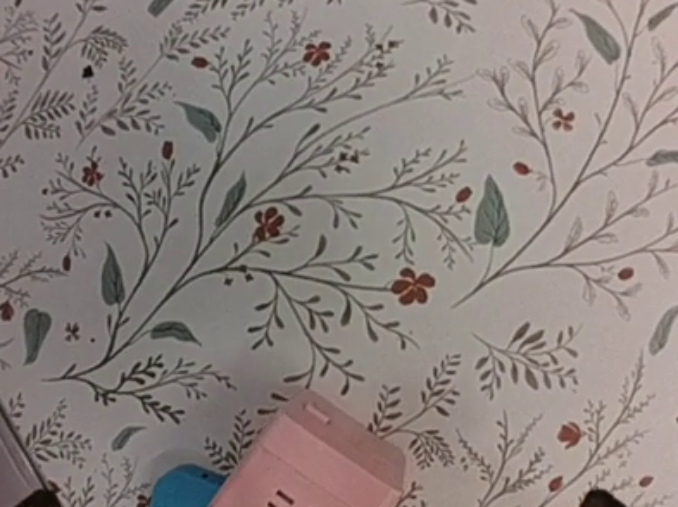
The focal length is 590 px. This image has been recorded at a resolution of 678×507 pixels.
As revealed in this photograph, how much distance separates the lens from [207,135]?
293mm

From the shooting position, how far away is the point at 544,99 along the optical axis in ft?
0.885

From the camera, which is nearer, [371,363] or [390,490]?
[390,490]

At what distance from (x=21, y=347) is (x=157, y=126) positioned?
0.149m

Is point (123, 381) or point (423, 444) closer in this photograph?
point (423, 444)

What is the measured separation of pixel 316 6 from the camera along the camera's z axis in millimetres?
290

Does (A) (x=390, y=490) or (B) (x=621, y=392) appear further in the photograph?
(B) (x=621, y=392)

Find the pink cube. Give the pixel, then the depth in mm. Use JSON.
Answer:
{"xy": [306, 495], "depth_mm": 213}

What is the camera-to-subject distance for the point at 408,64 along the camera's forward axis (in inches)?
11.05

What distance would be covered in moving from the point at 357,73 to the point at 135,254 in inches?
5.79

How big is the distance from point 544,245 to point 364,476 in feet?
0.440

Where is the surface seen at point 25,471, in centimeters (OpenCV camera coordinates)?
(-19.5, 13.9, 31.7)

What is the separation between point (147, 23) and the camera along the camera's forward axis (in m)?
0.304

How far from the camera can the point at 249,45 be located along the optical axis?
294 mm

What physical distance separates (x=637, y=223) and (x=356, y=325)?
14.5 cm

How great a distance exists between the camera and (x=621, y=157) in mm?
262

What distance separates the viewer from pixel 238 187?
0.289m

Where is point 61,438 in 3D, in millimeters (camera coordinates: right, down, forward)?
(-154, 105, 293)
